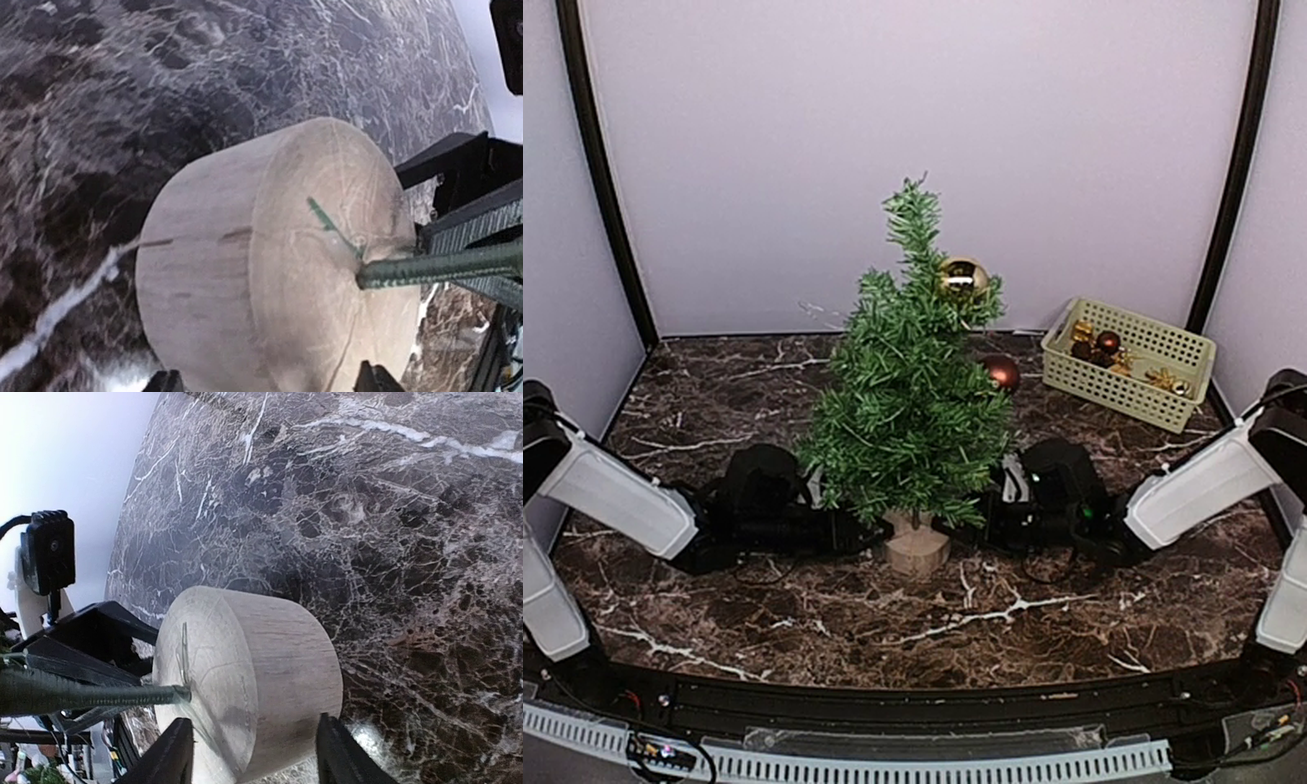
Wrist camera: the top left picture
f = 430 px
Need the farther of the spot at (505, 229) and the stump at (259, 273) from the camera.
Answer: the spot at (505, 229)
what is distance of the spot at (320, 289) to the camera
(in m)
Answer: 0.108 metres
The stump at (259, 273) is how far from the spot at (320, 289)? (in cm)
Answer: 2.2 centimetres
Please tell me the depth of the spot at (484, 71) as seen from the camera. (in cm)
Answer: 61.4 centimetres
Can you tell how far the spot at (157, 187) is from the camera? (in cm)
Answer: 13.7 centimetres
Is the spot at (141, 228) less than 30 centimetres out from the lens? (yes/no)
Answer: yes
